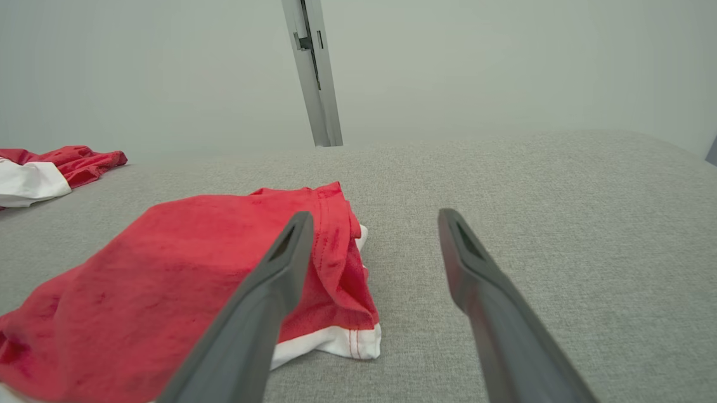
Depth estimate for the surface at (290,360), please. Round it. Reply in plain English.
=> Seen from the camera, the surface at (290,360) lies at a depth of 0.20 m.
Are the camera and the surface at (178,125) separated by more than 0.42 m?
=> yep
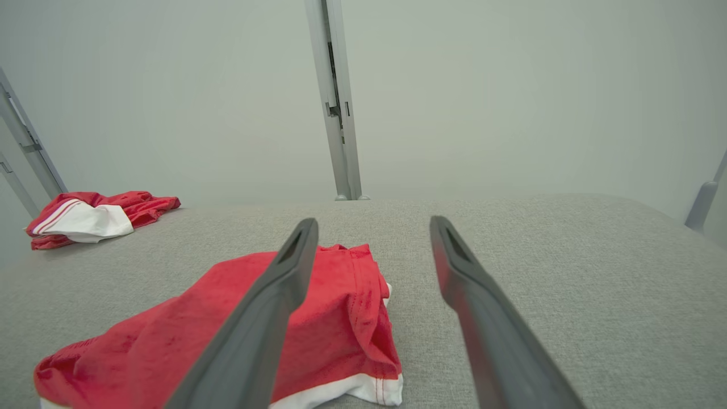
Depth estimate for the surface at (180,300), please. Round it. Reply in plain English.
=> Seen from the camera, the surface at (180,300) lies at a depth of 0.19 m.
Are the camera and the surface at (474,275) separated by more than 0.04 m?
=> yep
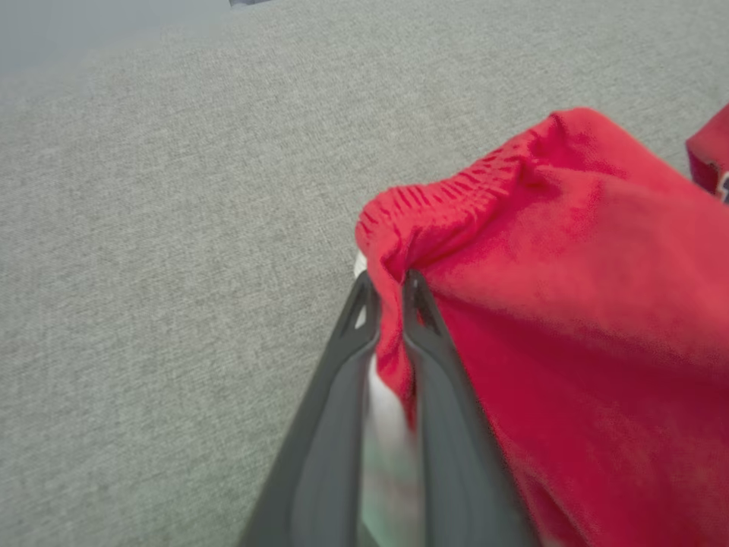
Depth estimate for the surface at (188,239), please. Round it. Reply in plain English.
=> Seen from the camera, the surface at (188,239) lies at a depth of 0.14 m.
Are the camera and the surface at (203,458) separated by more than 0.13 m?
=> nope
